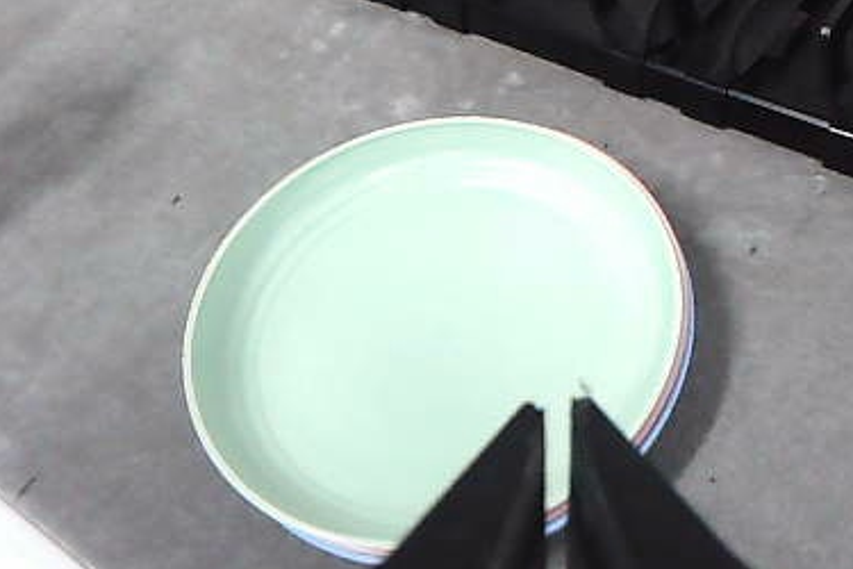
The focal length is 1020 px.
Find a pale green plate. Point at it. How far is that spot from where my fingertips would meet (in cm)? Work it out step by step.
Where the fingertips would meet: at (560, 436), depth ≈ 12.3 cm
Pale green plate: at (451, 271), depth ≈ 46.1 cm
Forward = object depth − fingertip depth = 46.1 − 12.3 = 33.8 cm
Right of the fingertips ≈ -4.7 cm
Down from the fingertips ≈ 0.7 cm
Distance = √(forward² + right² + down²) = √(33.8² + (-4.7)² + 0.7²) = 34.1 cm
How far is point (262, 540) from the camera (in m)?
0.407
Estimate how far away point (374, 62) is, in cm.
58.0
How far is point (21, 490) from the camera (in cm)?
44.4
